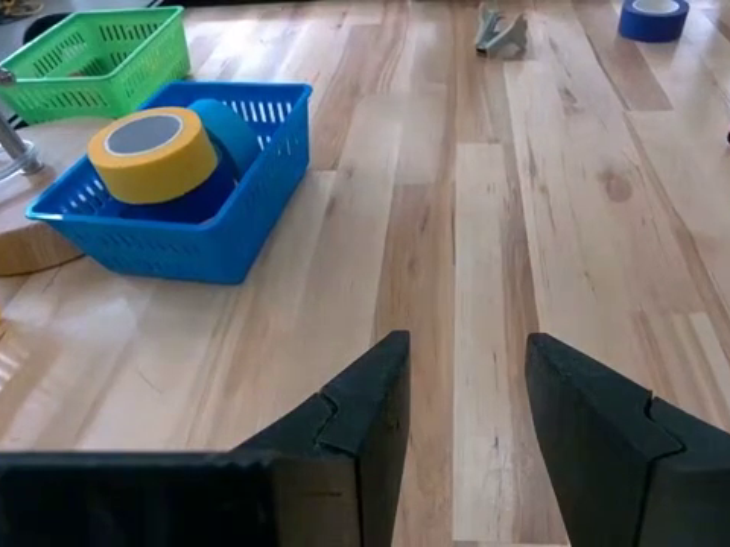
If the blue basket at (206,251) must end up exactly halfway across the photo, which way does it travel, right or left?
right
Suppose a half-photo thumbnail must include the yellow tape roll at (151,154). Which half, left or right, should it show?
left
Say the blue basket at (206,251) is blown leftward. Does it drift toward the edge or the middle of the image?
the edge
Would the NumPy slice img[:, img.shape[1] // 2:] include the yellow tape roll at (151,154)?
no
